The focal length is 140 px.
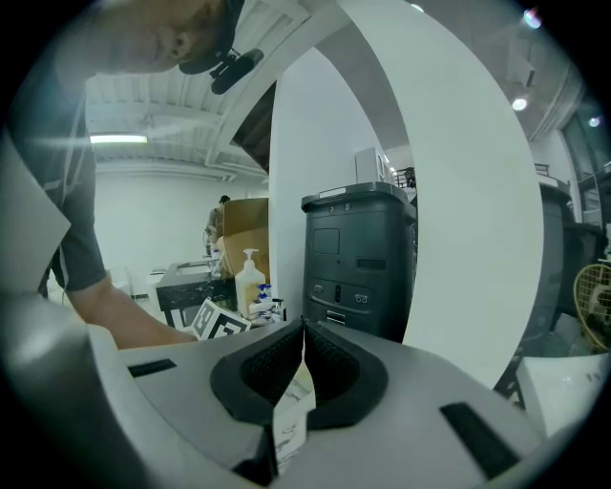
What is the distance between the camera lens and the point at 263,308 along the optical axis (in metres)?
0.417

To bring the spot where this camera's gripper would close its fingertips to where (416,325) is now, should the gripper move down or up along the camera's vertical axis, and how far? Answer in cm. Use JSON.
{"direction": "down", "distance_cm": 8.2}

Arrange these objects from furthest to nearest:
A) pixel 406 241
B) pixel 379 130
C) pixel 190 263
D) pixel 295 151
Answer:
pixel 379 130, pixel 190 263, pixel 295 151, pixel 406 241

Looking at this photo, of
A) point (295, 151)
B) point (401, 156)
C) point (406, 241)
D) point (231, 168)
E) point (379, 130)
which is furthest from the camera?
point (401, 156)

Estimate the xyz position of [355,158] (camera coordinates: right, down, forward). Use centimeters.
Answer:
(66.3, -118.2, 172.0)

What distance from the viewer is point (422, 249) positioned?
0.188m

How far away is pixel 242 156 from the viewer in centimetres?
237.9

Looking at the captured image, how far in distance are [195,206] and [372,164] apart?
3.483 meters

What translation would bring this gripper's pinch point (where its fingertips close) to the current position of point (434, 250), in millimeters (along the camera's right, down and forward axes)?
(199, -45, 67)

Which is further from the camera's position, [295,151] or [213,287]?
[295,151]

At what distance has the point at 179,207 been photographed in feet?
8.025

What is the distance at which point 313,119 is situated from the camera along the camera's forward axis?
1142 mm

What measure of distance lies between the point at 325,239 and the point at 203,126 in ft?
8.937

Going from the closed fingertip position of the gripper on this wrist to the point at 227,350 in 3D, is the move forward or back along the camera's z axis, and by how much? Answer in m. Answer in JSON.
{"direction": "back", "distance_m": 0.052}

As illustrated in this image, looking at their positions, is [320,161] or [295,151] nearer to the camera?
[295,151]

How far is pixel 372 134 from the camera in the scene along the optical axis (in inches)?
97.77

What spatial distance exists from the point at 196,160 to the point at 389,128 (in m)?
5.706

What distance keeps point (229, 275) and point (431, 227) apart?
3.619ft

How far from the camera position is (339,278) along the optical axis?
2.152 ft

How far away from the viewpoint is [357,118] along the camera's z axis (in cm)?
194.2

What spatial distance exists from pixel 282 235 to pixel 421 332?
0.868m

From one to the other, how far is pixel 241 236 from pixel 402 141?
249.46 inches

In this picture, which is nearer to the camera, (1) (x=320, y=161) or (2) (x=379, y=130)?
(1) (x=320, y=161)

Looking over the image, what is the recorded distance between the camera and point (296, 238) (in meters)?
1.031

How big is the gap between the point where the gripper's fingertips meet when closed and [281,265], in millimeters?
856

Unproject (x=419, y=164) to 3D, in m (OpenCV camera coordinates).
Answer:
(0.181, -0.129, 0.178)

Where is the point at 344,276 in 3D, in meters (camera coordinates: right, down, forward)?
(0.172, 0.143, 0.640)
